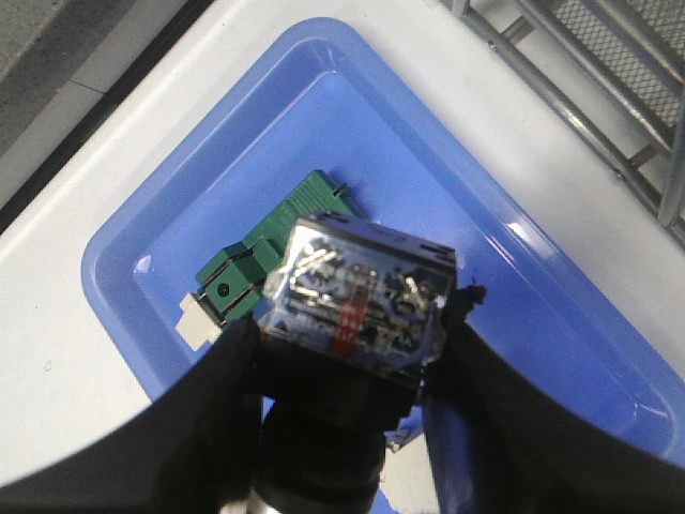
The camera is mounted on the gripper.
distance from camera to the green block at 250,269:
0.317 m
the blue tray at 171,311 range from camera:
0.378 m
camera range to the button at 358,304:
0.103 m
